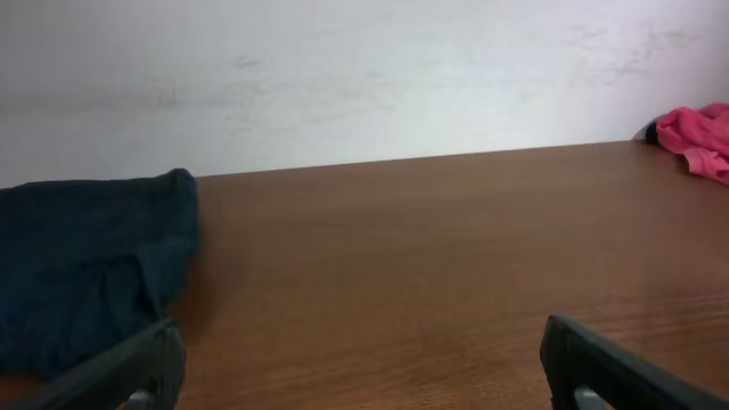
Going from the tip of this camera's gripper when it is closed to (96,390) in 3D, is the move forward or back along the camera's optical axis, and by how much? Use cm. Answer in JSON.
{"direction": "back", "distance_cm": 3.0}

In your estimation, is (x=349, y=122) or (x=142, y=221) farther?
(x=349, y=122)

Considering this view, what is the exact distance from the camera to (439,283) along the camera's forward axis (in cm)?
36.5

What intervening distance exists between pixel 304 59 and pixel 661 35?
60.9 centimetres

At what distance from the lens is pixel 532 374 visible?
0.905 feet

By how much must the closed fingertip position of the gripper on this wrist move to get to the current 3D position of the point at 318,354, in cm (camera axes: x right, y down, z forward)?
(-3.7, 8.5, 19.8)

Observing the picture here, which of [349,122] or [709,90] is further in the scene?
[709,90]

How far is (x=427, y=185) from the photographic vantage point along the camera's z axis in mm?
551

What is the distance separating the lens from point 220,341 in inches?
12.03

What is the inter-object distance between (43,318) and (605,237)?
1.735 feet

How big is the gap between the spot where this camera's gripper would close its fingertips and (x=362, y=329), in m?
0.231

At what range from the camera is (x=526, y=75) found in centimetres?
62.0

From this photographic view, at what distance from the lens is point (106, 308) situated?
0.253 metres

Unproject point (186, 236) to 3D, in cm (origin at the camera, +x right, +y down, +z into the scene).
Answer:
(-17.2, 2.9, 35.3)

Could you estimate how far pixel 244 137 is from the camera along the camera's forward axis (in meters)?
0.584

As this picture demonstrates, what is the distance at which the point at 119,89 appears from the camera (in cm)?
52.0

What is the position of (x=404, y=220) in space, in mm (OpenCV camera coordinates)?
(49, 18, 467)

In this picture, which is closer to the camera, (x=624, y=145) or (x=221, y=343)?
(x=221, y=343)

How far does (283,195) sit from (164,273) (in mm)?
255

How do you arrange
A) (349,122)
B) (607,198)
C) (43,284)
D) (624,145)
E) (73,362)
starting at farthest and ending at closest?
(624,145), (349,122), (607,198), (43,284), (73,362)

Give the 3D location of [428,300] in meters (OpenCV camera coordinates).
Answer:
(0.058, 0.088, 0.344)

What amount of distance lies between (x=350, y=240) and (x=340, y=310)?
109 millimetres

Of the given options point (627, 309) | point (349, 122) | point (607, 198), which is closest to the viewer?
point (627, 309)

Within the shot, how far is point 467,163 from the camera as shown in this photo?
0.622m

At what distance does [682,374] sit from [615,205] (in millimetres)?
272

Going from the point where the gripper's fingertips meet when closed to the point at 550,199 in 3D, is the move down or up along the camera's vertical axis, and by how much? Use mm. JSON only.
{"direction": "up", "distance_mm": 42}

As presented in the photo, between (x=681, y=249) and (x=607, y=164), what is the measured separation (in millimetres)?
240
